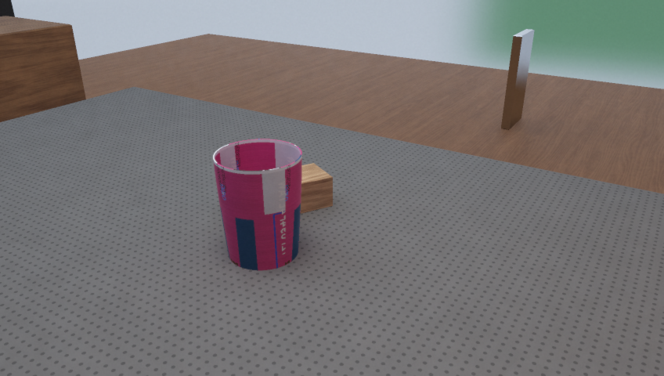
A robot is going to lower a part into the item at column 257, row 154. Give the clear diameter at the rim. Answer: ~9.2 cm
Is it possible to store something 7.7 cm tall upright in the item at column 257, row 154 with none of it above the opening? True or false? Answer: True
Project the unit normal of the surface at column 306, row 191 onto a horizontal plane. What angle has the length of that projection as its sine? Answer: ~90°
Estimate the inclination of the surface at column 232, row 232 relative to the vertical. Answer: ~4°
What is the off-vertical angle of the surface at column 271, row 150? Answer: ~2°
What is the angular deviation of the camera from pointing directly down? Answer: ~65°
